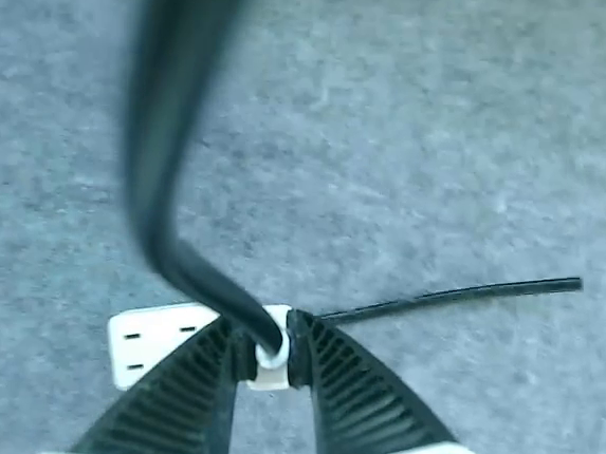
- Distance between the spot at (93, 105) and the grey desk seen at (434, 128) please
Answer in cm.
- approximately 14.5 centimetres
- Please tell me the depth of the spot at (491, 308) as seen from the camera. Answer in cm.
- approximately 20.0 centimetres
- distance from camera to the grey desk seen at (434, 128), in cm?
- approximately 20.0 centimetres
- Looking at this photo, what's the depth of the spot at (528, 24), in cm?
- approximately 19.8 centimetres
